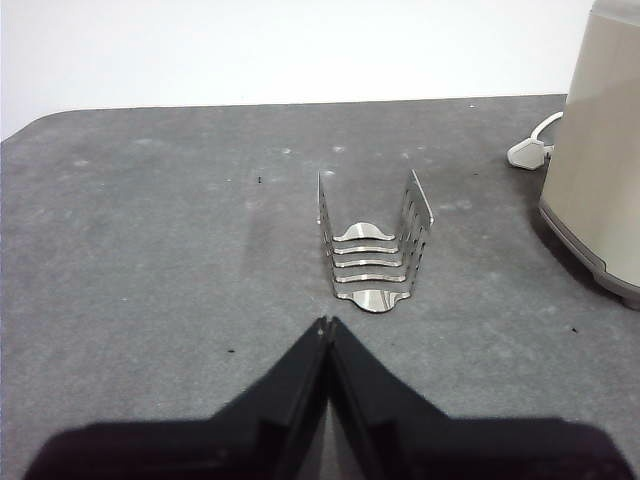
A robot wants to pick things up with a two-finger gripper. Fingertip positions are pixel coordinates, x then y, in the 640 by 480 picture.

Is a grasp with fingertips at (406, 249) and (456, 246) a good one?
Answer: No

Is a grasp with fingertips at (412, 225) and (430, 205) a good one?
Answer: No

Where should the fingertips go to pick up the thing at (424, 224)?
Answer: [[402, 216], [442, 217]]

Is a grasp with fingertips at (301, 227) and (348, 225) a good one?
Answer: Yes

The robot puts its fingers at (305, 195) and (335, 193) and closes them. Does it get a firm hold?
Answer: No

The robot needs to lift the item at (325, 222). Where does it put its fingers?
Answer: [[308, 226], [341, 224]]

